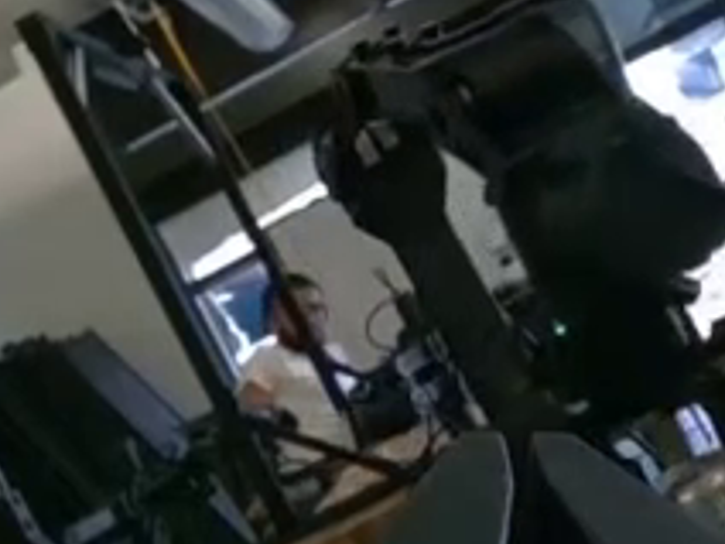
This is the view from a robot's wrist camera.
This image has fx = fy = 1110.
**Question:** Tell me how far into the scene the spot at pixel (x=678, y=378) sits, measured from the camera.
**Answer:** approx. 520 millimeters

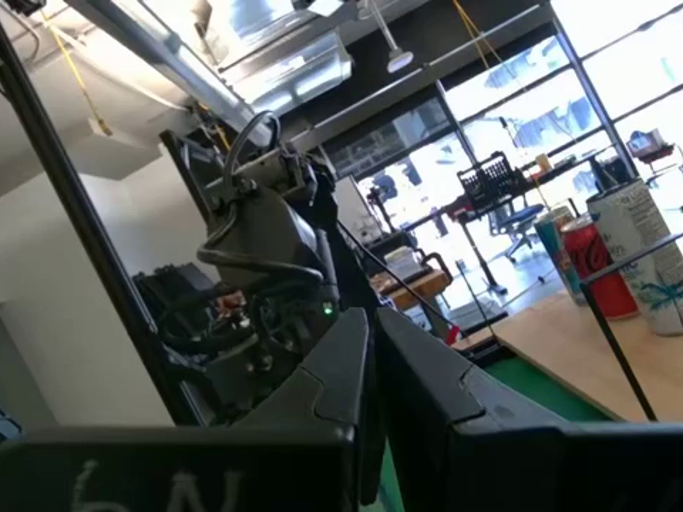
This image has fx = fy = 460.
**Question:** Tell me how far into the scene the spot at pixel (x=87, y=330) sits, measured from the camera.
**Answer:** approx. 3346 millimeters

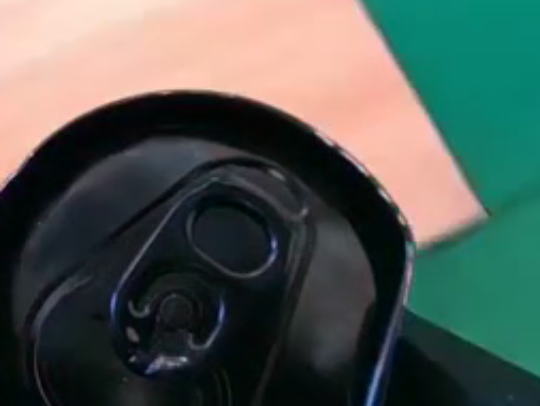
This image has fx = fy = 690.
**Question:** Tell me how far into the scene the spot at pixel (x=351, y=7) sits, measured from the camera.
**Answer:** approx. 308 millimeters

